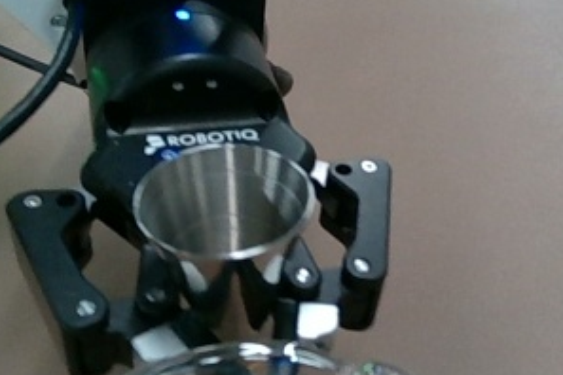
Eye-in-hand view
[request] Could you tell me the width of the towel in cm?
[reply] Not visible.
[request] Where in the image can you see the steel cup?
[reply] column 226, row 203
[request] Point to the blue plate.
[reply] Blue plate not visible.
